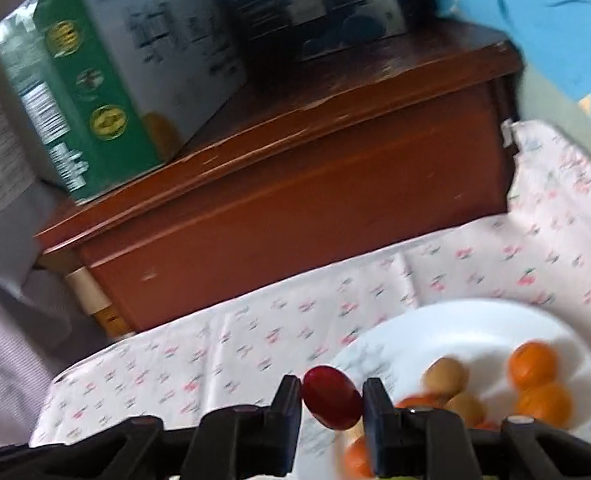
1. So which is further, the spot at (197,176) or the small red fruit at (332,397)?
spot at (197,176)
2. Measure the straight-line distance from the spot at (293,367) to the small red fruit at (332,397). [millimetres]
243
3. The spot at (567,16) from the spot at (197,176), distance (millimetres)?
307
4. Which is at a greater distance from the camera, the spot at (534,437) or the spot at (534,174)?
spot at (534,174)
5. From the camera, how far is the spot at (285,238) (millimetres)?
440
